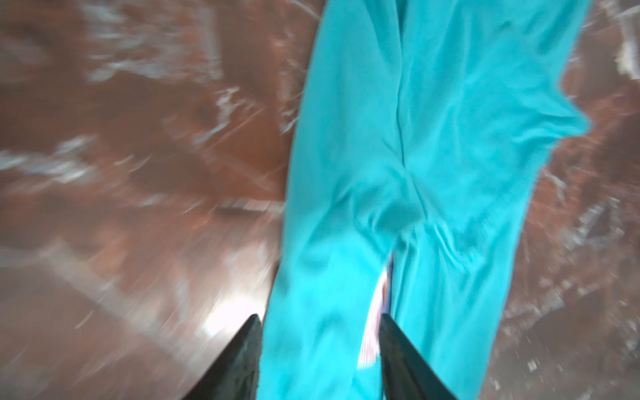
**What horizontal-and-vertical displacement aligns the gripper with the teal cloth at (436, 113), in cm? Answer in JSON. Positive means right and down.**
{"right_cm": 8.0, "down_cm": -6.9}

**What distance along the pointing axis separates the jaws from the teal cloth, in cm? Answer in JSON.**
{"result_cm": 9.4}

